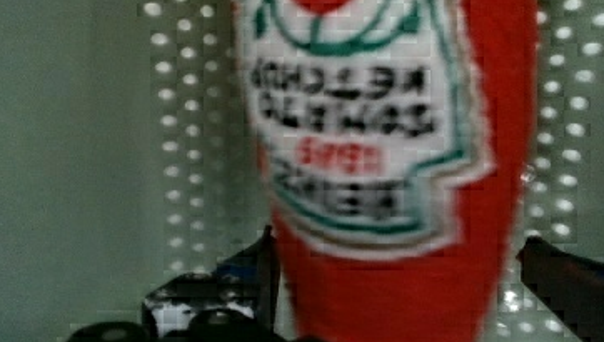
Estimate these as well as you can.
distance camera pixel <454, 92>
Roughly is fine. 0.11m
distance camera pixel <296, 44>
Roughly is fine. 0.11m
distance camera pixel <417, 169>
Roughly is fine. 0.12m
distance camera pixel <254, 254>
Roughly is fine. 0.14m
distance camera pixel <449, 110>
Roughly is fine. 0.11m
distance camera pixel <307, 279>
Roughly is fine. 0.14m
